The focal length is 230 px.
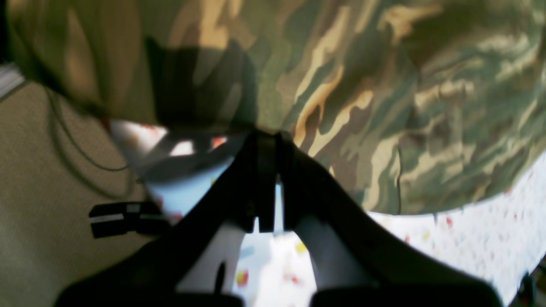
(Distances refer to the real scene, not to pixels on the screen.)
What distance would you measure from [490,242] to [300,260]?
300 millimetres

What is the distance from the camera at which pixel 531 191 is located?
30.7 centimetres

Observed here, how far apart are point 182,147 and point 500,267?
1.577 feet

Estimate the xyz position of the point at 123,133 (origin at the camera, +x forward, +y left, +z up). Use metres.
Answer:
(0.099, 0.064, 0.009)

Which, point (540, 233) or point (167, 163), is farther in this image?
point (540, 233)

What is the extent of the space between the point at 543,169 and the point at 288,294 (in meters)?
0.377

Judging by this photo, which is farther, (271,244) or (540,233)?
(540,233)

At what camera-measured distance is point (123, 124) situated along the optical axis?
98 mm

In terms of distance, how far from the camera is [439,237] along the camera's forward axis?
24.1 centimetres

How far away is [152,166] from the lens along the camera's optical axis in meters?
0.110

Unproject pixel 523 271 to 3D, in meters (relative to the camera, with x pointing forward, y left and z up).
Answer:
(0.388, -0.425, -0.201)

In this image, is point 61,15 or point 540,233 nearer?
point 61,15

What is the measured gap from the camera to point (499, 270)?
1.126 ft

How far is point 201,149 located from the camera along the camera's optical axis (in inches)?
4.31

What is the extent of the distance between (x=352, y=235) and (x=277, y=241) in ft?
0.325

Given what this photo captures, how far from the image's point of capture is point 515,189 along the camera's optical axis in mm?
281

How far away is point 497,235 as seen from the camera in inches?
11.92
